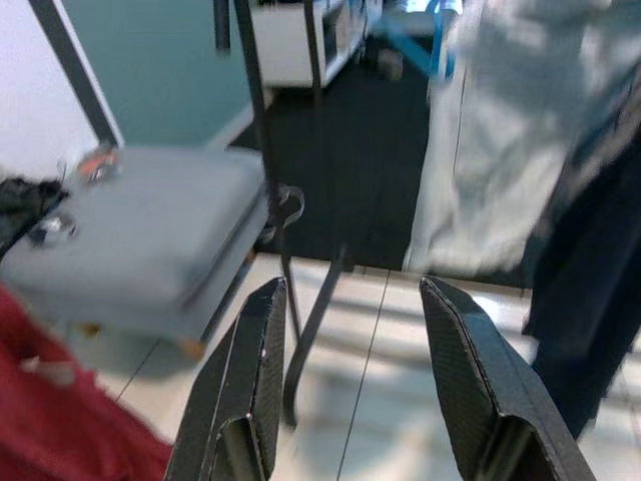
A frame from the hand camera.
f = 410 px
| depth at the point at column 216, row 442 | 0.065 metres |
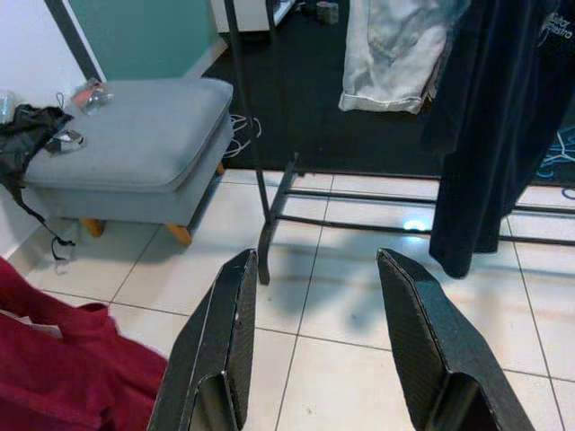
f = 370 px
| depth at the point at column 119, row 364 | 0.314 metres |
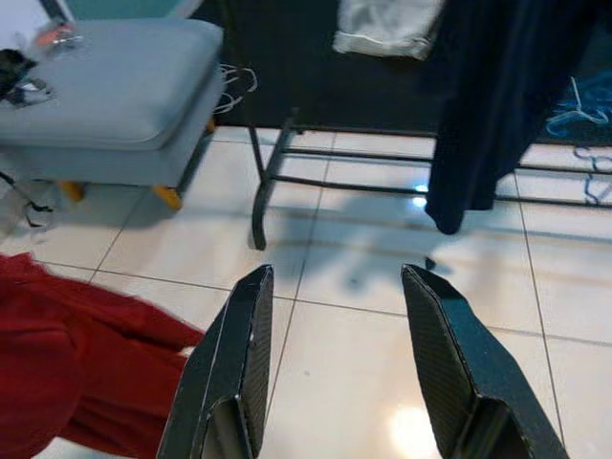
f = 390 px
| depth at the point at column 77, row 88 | 0.915 metres |
